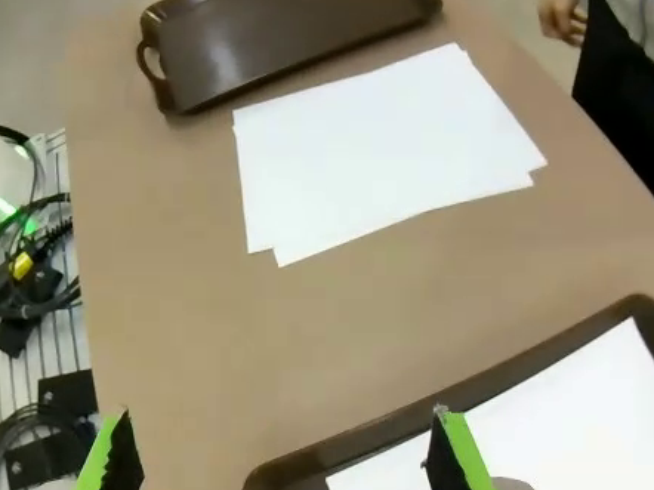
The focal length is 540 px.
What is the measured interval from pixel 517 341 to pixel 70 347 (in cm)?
58.6

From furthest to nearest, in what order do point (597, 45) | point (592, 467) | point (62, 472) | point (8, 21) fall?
point (8, 21), point (597, 45), point (62, 472), point (592, 467)

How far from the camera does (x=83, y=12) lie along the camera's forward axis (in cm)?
265.7

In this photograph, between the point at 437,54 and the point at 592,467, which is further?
the point at 437,54

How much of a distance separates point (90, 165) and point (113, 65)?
0.204m

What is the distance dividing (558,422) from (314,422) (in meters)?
0.207

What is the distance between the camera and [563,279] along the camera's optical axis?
0.462 metres

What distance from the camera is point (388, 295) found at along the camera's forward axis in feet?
1.596

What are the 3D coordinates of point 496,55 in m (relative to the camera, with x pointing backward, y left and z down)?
(-0.613, -0.212, -0.234)

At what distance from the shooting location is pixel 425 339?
459 mm

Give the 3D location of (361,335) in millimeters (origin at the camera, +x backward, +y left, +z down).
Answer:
(-473, -32, 80)

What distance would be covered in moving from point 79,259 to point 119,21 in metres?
0.482

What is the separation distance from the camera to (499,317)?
456mm

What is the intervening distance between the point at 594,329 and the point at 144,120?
587 mm

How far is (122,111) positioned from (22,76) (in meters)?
2.345

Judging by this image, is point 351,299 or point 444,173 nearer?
point 351,299

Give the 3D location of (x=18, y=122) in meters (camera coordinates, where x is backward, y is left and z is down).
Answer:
(-2.249, 1.485, -0.617)

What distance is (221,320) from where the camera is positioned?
19.85 inches

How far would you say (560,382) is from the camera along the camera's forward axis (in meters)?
0.409

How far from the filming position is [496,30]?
63.8cm

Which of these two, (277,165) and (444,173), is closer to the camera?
(444,173)

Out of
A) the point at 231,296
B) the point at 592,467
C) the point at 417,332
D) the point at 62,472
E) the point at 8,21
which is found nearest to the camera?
the point at 592,467

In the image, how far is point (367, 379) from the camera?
17.75 inches
